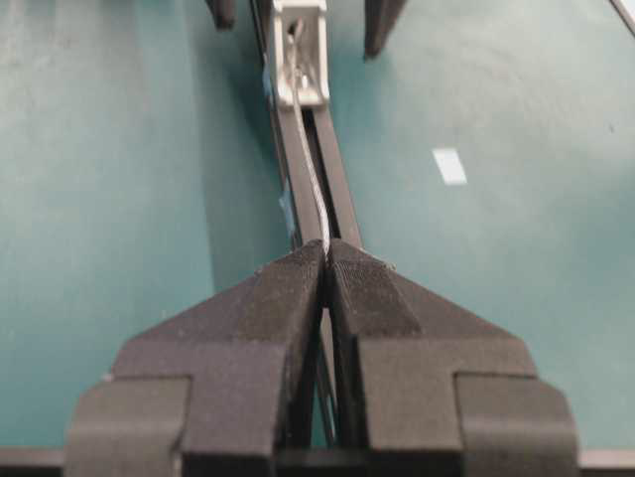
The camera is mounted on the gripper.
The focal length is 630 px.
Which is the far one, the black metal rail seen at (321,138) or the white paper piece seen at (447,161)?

The white paper piece.

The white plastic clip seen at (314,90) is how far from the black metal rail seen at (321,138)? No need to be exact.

Roughly 2 centimetres.

